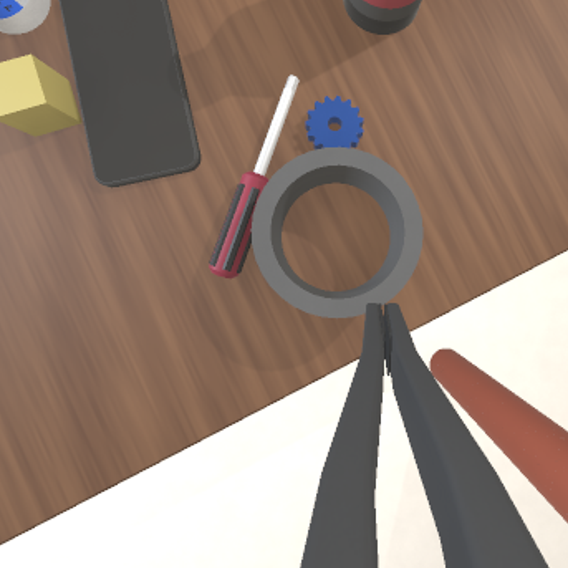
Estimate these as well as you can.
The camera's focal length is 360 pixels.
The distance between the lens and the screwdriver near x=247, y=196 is 230 millimetres.
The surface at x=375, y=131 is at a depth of 235 millimetres.
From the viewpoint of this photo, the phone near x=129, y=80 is 247 millimetres away.
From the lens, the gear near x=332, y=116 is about 227 millimetres away.
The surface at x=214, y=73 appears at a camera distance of 247 millimetres.
